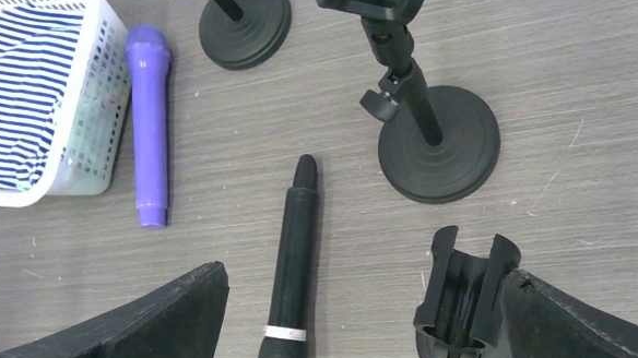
- Need the left-right offset of the empty clip located at (465, 300) wrt the fingertips. Use cm. Number only. Use signs: + is right.
= +4.6
- Moving forward 5.1 cm along where it's aimed, does the hand stay short of the empty clip located at (465, 300)? Reply YES or NO.
= NO.
